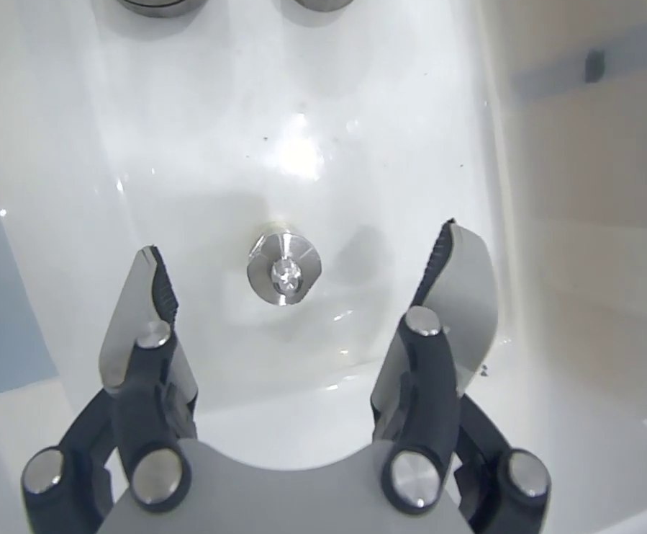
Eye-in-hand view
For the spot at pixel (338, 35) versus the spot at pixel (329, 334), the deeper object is the spot at pixel (329, 334).
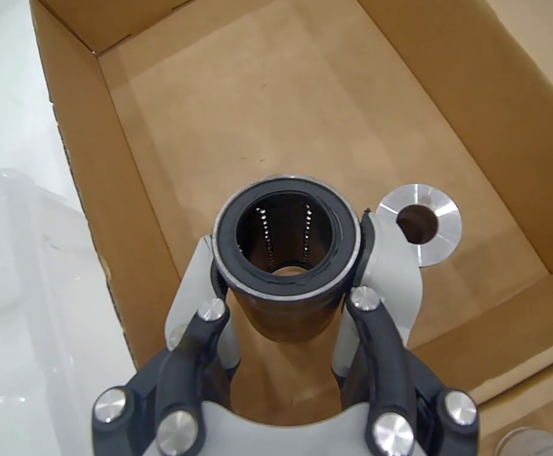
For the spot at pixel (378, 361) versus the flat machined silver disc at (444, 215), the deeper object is the flat machined silver disc at (444, 215).
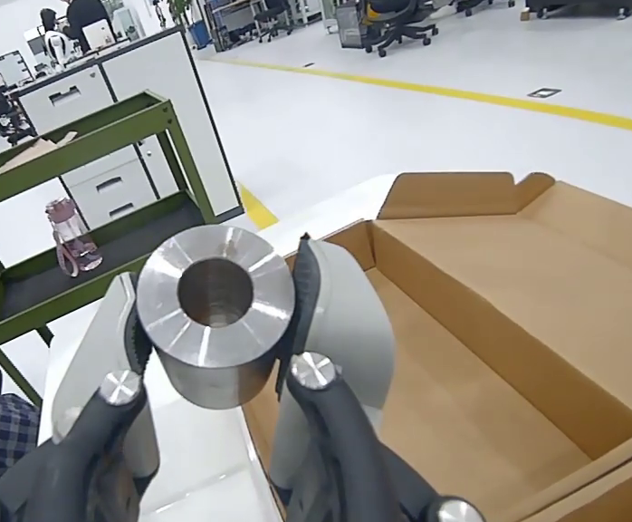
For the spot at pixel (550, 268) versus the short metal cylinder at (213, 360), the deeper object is the spot at pixel (550, 268).
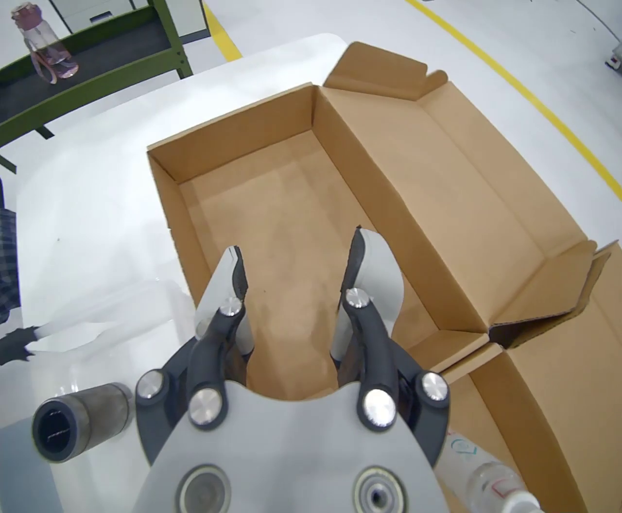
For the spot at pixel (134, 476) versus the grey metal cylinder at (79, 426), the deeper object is the spot at pixel (134, 476).
